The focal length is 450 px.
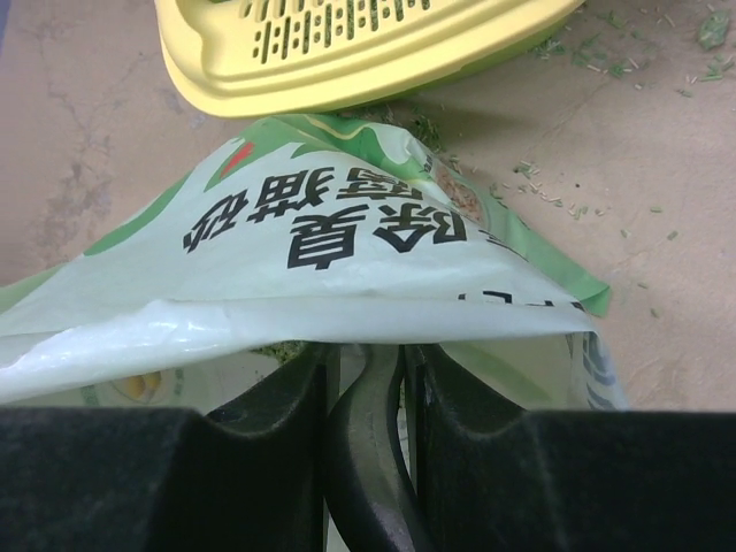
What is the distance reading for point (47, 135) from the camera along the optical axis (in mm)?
475

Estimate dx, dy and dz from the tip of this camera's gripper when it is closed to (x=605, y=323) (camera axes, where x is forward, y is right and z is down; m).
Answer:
(0.111, 0.135, 0.008)

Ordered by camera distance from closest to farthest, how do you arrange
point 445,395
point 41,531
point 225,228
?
point 41,531, point 445,395, point 225,228

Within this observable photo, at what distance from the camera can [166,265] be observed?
149 mm

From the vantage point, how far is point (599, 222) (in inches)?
10.32

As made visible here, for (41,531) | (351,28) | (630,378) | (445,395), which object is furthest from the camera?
(630,378)

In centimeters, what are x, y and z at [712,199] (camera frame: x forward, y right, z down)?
(24.0, 18.1, -4.4)

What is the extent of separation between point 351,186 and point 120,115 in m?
0.39

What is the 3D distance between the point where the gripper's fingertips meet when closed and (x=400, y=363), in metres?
0.04

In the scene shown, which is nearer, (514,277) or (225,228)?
(514,277)

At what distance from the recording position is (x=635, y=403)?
25.4 centimetres

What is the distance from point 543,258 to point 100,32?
0.47 m

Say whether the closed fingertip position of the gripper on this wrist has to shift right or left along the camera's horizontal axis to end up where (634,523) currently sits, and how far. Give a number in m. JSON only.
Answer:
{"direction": "right", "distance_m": 0.018}

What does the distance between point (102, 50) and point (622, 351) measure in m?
0.52

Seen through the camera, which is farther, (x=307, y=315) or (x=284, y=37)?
(x=284, y=37)

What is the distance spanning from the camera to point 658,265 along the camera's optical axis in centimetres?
25.0

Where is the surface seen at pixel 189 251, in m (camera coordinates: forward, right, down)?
(0.150, -0.062, -0.010)

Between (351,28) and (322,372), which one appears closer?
(322,372)

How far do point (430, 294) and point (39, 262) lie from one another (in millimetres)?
529

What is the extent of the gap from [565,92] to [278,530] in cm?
28.5

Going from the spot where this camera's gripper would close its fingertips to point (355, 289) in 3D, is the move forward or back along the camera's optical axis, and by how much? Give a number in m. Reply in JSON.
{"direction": "back", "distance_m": 0.037}

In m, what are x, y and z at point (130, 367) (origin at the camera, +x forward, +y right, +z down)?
(0.099, -0.054, 0.019)

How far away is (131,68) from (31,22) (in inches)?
6.90

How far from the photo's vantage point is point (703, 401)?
0.24 m

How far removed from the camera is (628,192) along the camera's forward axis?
256 millimetres

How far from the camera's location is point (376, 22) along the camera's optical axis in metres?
0.22

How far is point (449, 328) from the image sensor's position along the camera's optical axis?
10.4 cm
